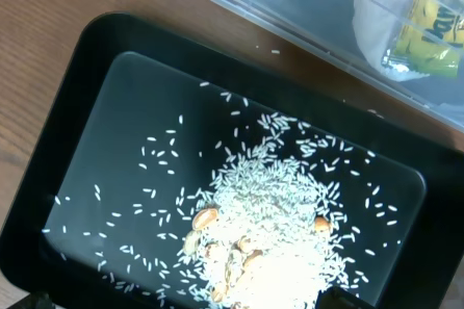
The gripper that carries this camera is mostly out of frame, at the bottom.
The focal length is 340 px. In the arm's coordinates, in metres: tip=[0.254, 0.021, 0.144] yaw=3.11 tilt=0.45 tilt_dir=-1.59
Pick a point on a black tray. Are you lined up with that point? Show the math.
Black tray: at (139, 68)
Spot straight below the gripper: (182, 233)
Error right in the image ≈ -0.033 m
Error up in the image ≈ 0.120 m
Image right, in the arm's axes = (cos(yaw), sin(yaw)) = (cos(3.11), sin(3.11)) = (-1.000, 0.032)
Image up, in the arm's axes = (-sin(yaw), cos(yaw)) = (-0.032, -1.000)
Move = error right · image right + error up · image up = -0.033 · (-1.000, 0.032) + 0.120 · (-0.032, -1.000) = (0.029, -0.121) m
New position = tip + move = (0.254, 0.021) + (0.029, -0.121) = (0.283, -0.100) m
Distance to move = √(0.029² + (-0.121)²) = 0.124 m
Lined up (within 0.02 m)? 0.124 ≥ 0.02, so no
